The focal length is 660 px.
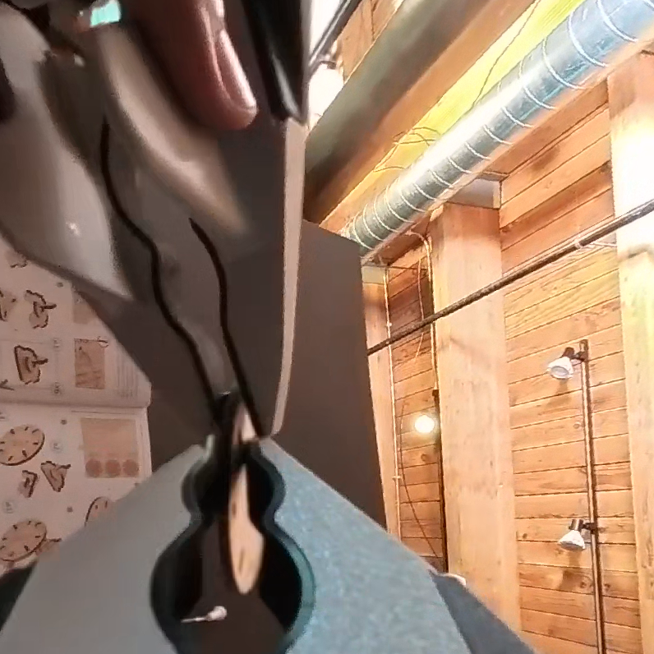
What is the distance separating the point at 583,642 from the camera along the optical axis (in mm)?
3296

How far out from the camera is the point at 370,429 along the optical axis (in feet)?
2.063

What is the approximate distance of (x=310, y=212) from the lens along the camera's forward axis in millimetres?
4858

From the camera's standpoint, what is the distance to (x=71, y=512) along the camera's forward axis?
1.191 feet

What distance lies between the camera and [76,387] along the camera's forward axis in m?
0.387

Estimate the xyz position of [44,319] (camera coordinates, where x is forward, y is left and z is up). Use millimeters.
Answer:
(385, 168, 3)

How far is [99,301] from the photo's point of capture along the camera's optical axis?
0.492 ft

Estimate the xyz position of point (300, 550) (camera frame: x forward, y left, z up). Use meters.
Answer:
(0.094, 0.004, -0.033)

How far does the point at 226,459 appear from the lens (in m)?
0.131

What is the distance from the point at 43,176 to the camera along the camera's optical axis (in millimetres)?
132

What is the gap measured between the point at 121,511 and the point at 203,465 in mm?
20

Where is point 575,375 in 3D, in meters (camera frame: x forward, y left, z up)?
(3.630, -1.234, -0.297)

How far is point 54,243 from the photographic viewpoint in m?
0.128
